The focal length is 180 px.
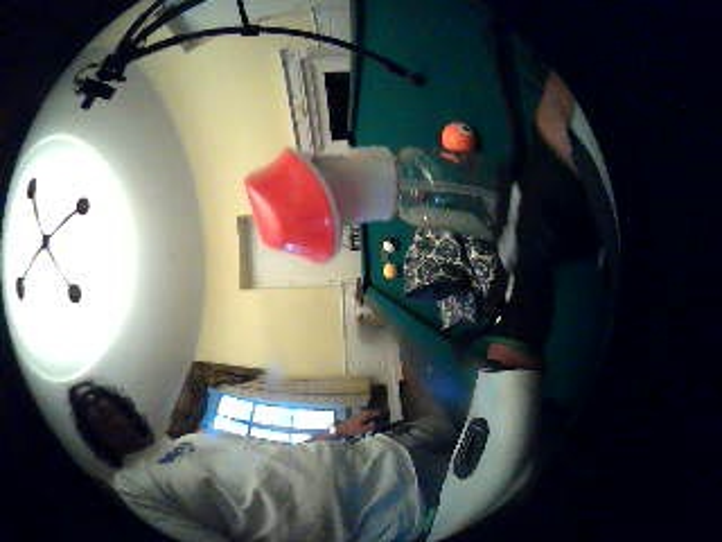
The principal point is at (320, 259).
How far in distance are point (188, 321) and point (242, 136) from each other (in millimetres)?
3611

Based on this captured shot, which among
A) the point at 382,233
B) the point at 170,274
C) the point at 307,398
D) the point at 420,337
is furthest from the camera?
the point at 170,274

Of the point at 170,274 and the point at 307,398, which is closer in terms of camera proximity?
the point at 307,398

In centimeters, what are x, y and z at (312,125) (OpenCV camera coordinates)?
(-11.3, -202.1, 222.0)

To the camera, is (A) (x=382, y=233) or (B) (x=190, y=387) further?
(B) (x=190, y=387)

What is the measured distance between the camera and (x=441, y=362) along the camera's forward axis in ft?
0.85

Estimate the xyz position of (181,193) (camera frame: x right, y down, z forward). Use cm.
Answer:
(-273.7, -131.4, 273.9)

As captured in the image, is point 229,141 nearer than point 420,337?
No

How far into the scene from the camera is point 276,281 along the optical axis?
3.24 m

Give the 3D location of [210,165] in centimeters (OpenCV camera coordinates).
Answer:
(-204.2, -175.4, 268.5)

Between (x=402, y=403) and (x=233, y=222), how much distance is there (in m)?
4.16

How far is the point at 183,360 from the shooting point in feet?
8.23

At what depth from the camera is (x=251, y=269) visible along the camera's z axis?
341.1 centimetres

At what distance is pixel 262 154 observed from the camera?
2614 millimetres

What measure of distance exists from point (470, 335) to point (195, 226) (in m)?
4.16

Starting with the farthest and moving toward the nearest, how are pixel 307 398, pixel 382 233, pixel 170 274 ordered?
pixel 170 274
pixel 307 398
pixel 382 233

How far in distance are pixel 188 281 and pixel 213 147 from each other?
2608mm

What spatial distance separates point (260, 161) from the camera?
2680mm

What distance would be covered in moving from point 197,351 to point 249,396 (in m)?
1.59

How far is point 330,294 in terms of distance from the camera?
2886mm

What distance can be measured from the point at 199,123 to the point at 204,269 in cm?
296.2

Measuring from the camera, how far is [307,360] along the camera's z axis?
2.38m

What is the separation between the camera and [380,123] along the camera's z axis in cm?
58.5
